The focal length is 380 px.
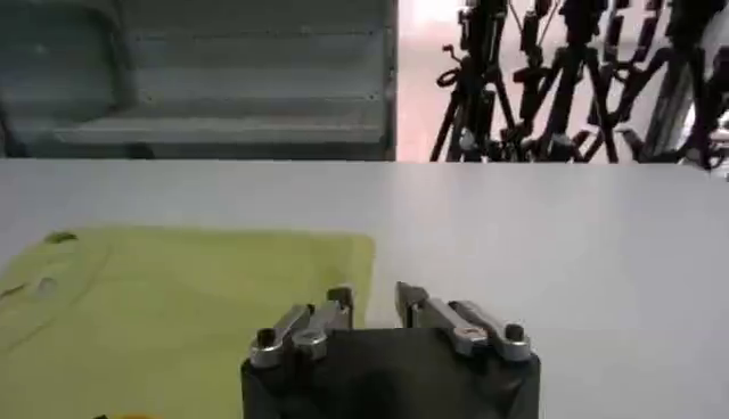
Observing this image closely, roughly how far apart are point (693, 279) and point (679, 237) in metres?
0.072

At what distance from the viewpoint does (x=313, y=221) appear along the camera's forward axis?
37.5 centimetres

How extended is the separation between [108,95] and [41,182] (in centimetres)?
93.7

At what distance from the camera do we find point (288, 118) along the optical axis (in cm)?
105.9

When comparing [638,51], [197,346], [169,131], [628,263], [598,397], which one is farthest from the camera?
[638,51]

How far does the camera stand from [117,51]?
125.2 centimetres

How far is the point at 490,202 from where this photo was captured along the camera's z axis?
412 mm

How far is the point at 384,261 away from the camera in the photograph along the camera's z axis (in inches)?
12.26

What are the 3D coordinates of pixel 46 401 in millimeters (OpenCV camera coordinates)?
(-173, 99, 200)

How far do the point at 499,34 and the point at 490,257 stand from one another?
723 millimetres

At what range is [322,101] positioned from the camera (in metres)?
1.246

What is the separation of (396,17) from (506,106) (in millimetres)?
438

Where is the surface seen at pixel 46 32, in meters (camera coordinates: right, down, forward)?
(-0.873, -0.498, 1.011)

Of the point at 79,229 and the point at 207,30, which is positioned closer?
the point at 79,229

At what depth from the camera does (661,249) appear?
12.75 inches

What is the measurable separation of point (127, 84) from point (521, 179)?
4.531ft

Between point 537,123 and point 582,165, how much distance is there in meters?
0.636

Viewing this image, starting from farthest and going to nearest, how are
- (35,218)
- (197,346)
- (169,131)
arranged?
1. (169,131)
2. (35,218)
3. (197,346)

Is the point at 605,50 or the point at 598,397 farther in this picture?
the point at 605,50

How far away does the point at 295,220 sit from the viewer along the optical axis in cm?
37.8

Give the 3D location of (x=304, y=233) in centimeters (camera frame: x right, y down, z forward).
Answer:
(-6.0, 1.6, 35.3)

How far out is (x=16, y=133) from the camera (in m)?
0.938

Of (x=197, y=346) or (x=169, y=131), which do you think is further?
(x=169, y=131)
